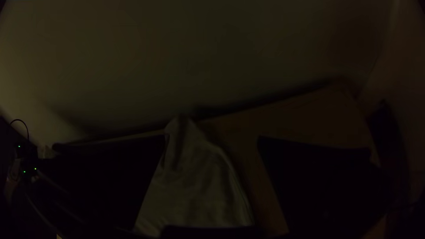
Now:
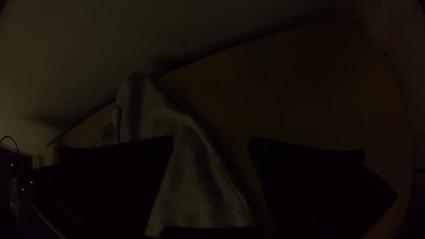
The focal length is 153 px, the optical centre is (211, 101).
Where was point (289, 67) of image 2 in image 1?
[283, 124]
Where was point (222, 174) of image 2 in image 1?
[236, 183]
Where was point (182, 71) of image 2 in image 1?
[217, 119]
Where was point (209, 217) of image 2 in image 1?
[223, 211]
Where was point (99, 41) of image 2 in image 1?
[164, 88]
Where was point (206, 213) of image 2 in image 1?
[222, 208]
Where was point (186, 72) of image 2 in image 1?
[219, 120]
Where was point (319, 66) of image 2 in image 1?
[303, 123]
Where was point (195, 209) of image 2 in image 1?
[215, 205]
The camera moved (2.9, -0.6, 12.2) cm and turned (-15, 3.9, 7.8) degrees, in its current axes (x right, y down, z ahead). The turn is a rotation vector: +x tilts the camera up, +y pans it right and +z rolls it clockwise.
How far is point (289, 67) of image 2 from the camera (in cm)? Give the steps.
Match in image 1: (283, 124)
Lens distortion: too large to triangulate
Depth by eye ≈ 16.4 cm
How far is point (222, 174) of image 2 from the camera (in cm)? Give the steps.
Match in image 1: (236, 183)
Lens distortion: too large to triangulate
Depth by eye ≈ 14.9 cm
